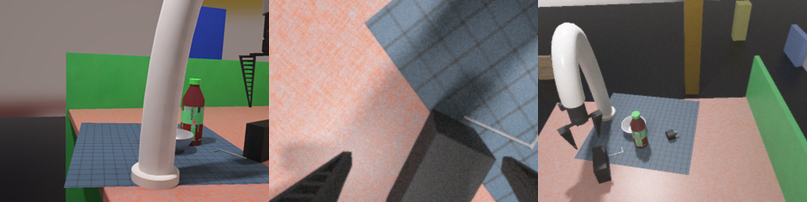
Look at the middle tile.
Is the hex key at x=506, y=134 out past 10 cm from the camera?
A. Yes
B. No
A. Yes
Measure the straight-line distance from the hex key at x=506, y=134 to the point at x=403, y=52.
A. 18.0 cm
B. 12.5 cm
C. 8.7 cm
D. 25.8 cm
B. 12.5 cm
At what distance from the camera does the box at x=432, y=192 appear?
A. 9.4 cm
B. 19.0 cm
B. 19.0 cm
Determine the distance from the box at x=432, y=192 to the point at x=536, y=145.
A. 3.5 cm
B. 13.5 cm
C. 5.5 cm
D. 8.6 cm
B. 13.5 cm
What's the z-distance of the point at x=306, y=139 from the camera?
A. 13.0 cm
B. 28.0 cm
B. 28.0 cm
